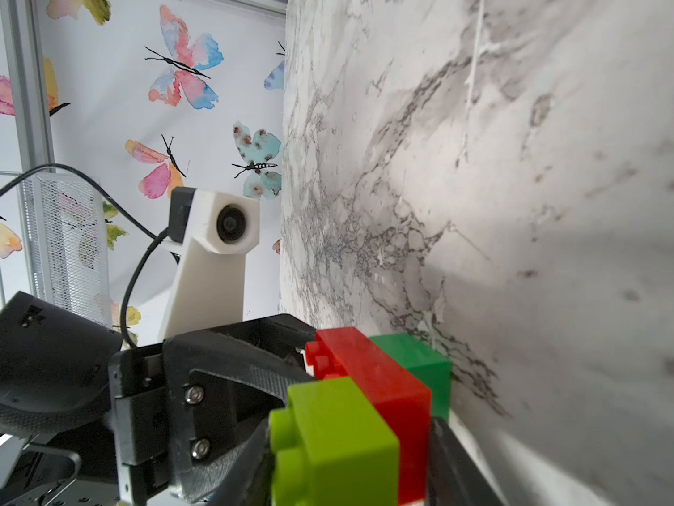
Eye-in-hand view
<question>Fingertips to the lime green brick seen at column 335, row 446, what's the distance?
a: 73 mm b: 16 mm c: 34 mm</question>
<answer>c</answer>
